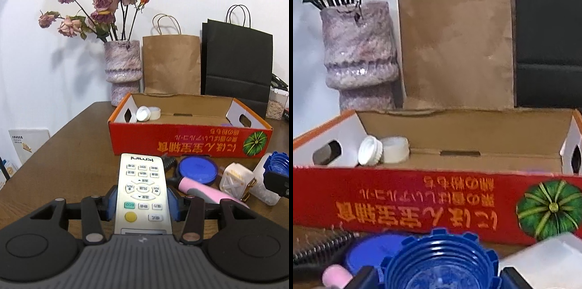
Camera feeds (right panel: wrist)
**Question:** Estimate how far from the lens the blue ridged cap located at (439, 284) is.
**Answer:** Maybe 14 centimeters.

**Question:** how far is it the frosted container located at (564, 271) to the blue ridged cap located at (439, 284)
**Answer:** Around 11 centimeters, point to point.

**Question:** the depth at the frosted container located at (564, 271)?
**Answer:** The depth is 21 centimeters.

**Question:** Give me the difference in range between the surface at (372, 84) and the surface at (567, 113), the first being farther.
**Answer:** Roughly 14 centimeters farther from the camera.

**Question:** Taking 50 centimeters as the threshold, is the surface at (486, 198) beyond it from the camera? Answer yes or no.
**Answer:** no

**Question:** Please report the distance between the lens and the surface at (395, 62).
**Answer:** Roughly 66 centimeters from the viewpoint.

